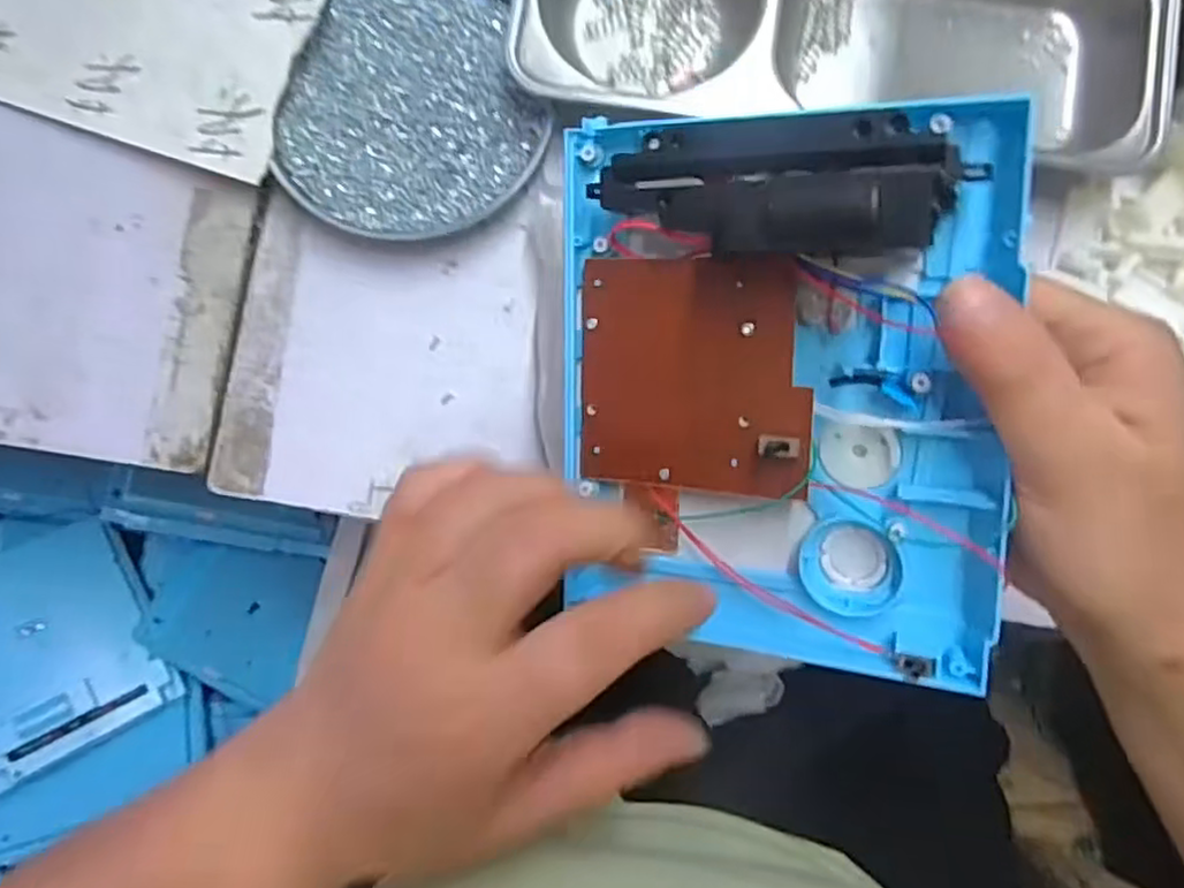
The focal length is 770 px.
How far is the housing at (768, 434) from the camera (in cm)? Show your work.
Endpoints: (795, 111), (795, 662)
True size ≈ 16.6 cm
Size in the image = 662 - 111 = 551 px
Depth = focal length · true size / size in the image = 770 · 16.6 / 551 = 23.2 cm
